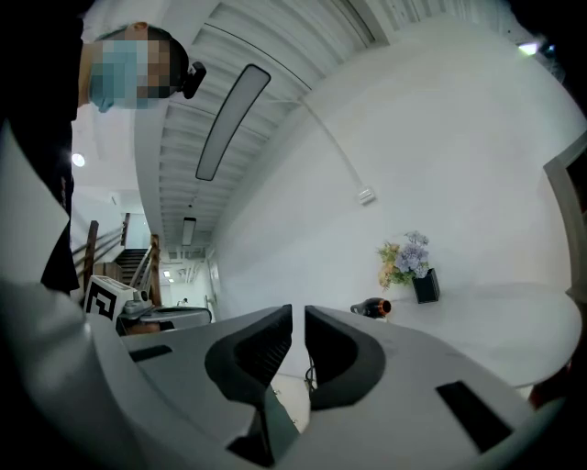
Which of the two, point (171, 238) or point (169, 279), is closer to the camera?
point (171, 238)

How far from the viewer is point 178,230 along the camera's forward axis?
105.18 inches

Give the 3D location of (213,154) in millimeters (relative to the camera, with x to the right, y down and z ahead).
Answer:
(-780, -778, 1103)

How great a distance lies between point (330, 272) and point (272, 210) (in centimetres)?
82.1

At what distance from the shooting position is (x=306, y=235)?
1037 millimetres

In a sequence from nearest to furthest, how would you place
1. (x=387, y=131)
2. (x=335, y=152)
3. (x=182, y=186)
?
1. (x=387, y=131)
2. (x=335, y=152)
3. (x=182, y=186)

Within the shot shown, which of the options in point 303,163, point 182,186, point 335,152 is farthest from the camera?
point 182,186

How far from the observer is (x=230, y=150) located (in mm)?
1490

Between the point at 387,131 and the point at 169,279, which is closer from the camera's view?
the point at 387,131

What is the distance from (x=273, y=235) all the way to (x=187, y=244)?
2.67m

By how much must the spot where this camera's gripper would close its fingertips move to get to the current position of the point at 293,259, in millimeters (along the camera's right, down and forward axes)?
(-4, 146, 1032)

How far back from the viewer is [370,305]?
50.7 centimetres

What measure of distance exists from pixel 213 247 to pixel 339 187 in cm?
319.0

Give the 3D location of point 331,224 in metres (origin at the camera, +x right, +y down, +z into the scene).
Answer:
(0.245, -0.073, 0.890)

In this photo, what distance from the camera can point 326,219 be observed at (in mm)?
915

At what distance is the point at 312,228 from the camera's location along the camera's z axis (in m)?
1.00

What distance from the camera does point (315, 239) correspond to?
982 millimetres

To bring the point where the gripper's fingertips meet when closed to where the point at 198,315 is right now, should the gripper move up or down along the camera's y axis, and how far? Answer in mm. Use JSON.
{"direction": "down", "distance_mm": 58}

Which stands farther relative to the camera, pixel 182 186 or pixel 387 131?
pixel 182 186

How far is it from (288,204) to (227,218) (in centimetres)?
158.3

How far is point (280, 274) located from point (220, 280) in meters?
2.04

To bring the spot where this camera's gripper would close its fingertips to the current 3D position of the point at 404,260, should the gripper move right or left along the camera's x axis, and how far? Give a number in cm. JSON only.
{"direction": "right", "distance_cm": 41.3}

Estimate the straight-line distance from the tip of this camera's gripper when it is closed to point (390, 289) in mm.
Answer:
744

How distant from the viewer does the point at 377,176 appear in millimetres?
674

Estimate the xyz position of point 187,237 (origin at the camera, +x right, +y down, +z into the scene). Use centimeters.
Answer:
(-220.3, 3.7, 243.0)

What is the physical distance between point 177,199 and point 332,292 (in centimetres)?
262.3

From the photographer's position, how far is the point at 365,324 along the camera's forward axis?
0.220ft
